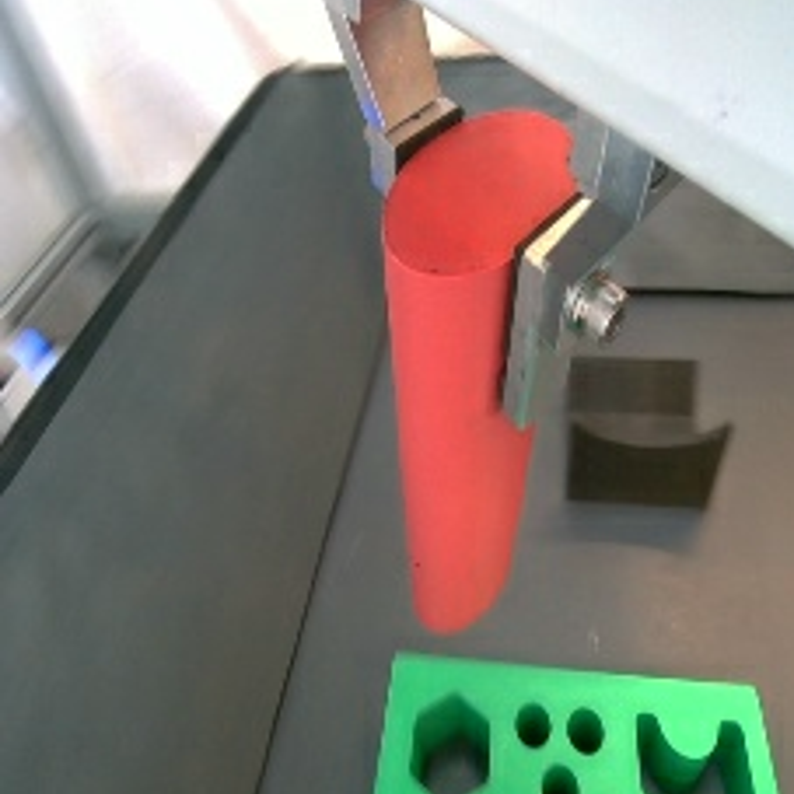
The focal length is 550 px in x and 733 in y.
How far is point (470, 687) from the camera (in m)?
0.354
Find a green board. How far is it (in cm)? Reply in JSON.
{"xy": [655, 764], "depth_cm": 34.7}
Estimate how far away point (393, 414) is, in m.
0.564
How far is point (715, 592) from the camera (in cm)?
42.4
